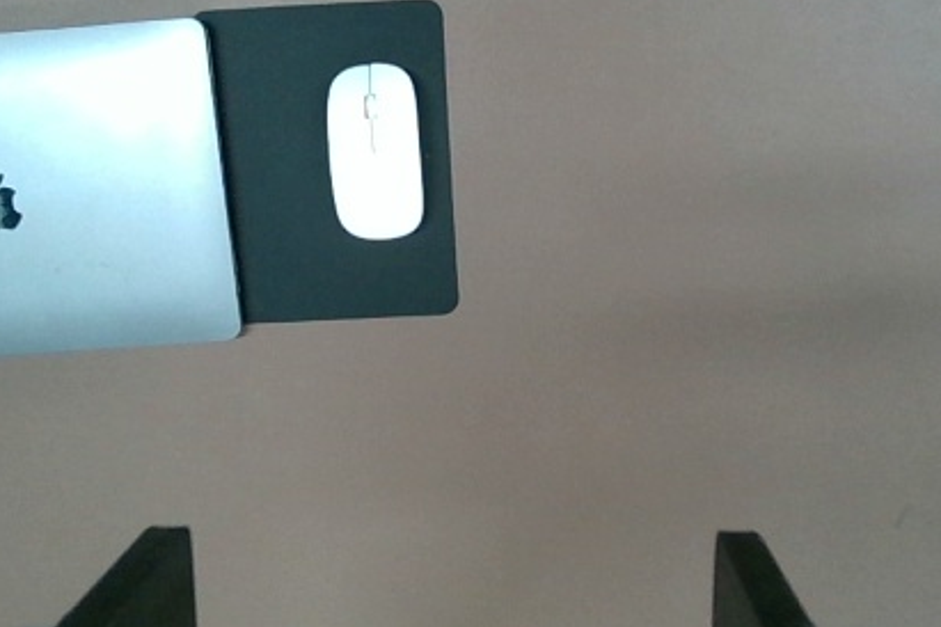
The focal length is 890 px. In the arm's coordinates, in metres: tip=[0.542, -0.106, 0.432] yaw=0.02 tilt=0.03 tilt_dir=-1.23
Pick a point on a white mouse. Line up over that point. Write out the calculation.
White mouse: pixel (372, 94)
Where the gripper would land: (487, 256)
Offset right in the picture ~ -0.072 m
Offset up in the picture ~ 0.108 m
Picture right, in the arm's axes = (cos(yaw), sin(yaw)) = (cos(0.02), sin(0.02)) = (1.000, 0.020)
Picture up, in the arm's axes = (-sin(yaw), cos(yaw)) = (-0.020, 1.000)
Move = offset right * picture right + offset up * picture up = -0.072 * (1.000, 0.020) + 0.108 * (-0.020, 1.000) = (-0.074, 0.107) m
New position = tip + move = (0.542, -0.106) + (-0.074, 0.107) = (0.468, 0.001) m
Distance to move = sqrt((-0.074)**2 + 0.107**2) = 0.130 m
Lined up before the move (within 0.02 m)? 0.130 >= 0.02, so no
